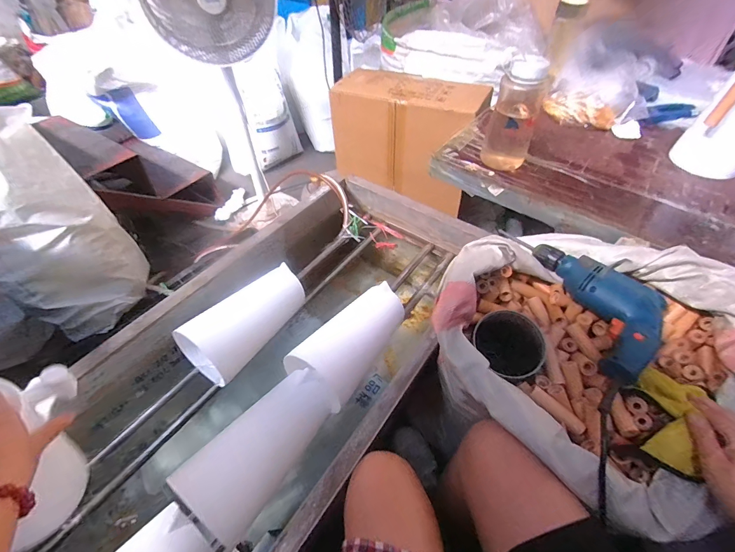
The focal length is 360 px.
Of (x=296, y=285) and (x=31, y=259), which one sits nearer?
(x=296, y=285)

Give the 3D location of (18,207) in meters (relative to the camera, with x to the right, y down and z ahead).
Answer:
(-0.829, -0.162, 0.852)

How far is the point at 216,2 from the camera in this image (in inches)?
37.31

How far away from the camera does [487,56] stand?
45.53 inches

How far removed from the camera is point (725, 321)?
560 mm

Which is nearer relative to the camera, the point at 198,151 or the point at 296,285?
the point at 296,285

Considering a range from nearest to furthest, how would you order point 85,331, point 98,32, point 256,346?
1. point 256,346
2. point 85,331
3. point 98,32

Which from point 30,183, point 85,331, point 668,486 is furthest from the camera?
point 85,331

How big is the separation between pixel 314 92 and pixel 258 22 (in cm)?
100.5

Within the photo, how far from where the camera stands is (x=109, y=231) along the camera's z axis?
106.8 centimetres

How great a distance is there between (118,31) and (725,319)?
2177mm

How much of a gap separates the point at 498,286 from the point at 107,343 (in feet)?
2.318

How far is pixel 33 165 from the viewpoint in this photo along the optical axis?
90.8cm

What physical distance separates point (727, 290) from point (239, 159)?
74.27 inches

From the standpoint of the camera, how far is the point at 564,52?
39.39 inches

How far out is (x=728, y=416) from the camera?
18.00 inches

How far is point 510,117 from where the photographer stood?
749mm

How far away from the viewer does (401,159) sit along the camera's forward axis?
1154mm

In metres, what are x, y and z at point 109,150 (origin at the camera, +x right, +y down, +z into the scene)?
(-0.974, -0.473, 1.351)

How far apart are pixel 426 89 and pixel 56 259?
1114 millimetres

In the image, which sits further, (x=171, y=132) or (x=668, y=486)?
(x=171, y=132)

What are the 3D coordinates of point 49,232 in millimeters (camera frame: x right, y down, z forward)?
(-801, -110, 902)

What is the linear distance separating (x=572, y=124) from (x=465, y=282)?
0.647 meters
